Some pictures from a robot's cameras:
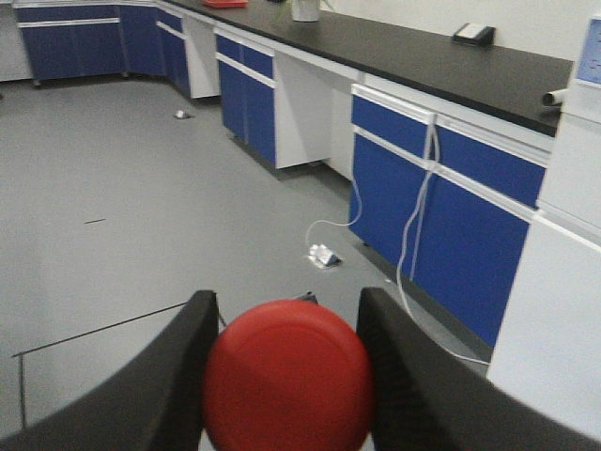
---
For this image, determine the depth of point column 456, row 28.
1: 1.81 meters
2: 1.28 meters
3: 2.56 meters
1
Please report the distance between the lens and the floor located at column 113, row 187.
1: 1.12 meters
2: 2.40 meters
2
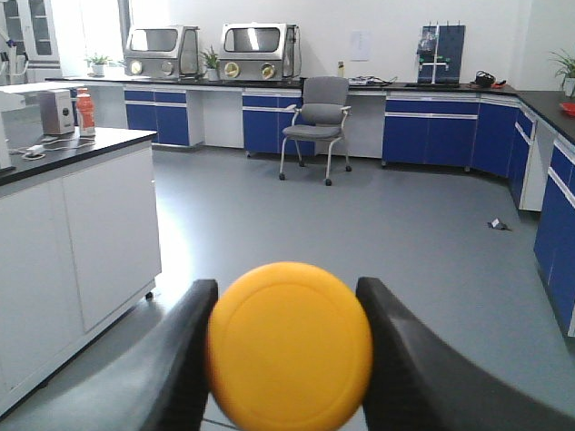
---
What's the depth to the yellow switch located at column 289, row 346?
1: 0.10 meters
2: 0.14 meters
1
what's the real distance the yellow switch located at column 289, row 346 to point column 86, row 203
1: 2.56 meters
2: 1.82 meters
2
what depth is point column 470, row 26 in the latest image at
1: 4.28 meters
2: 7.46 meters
1
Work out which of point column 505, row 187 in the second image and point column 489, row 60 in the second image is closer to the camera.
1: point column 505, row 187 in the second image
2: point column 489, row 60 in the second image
1
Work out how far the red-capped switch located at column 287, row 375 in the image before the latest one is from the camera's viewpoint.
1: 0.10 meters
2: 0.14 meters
1
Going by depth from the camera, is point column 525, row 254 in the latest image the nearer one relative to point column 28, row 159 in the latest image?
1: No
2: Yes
1
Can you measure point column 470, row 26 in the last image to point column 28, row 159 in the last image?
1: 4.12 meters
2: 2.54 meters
1
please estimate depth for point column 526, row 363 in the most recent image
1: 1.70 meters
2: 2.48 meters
1
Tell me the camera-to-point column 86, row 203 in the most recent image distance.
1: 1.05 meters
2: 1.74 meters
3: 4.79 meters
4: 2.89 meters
2
